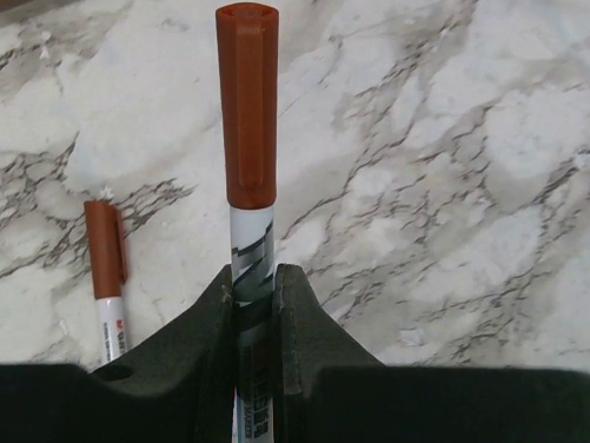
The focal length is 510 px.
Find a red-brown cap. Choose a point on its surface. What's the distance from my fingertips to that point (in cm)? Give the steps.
Where the fingertips would meet: at (259, 276), depth ≈ 14.9 cm
Red-brown cap: at (247, 20), depth ≈ 9.6 cm
Ahead = object depth - fingertip depth = 9.6 - 14.9 = -5.3 cm
Right of the fingertips ≈ 0.0 cm
Down from the fingertips ≈ -5.5 cm
Straight-line distance = √(ahead² + right² + down²) = √((-5.3)² + 0.0² + (-5.5)²) = 7.6 cm
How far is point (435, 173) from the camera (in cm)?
24.0
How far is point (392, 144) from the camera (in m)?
0.242
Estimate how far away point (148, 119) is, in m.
0.234
